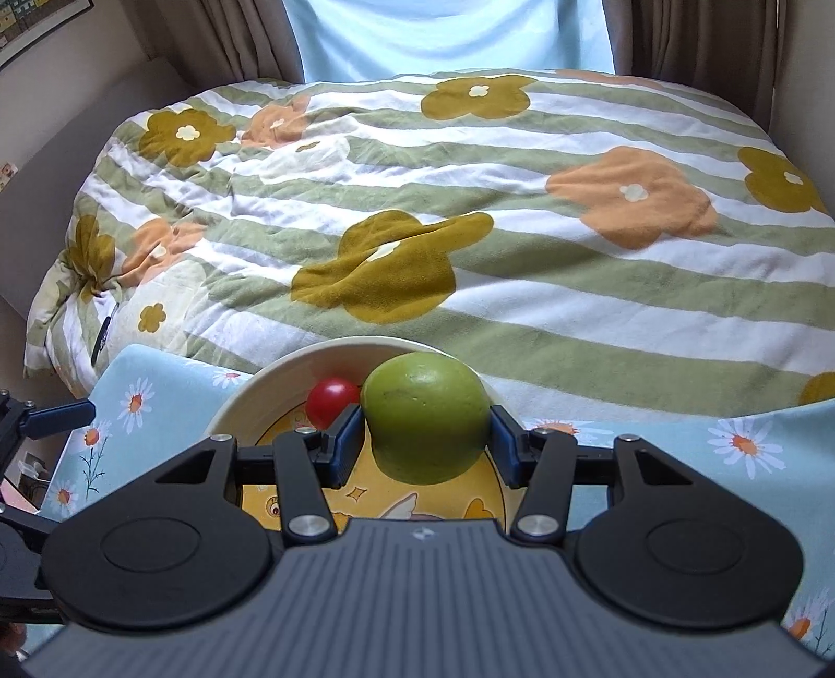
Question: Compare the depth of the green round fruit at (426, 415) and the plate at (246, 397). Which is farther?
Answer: the plate

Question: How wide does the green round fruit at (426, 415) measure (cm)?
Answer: 4.0 centimetres

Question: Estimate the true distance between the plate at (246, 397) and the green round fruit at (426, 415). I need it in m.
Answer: 0.147 metres

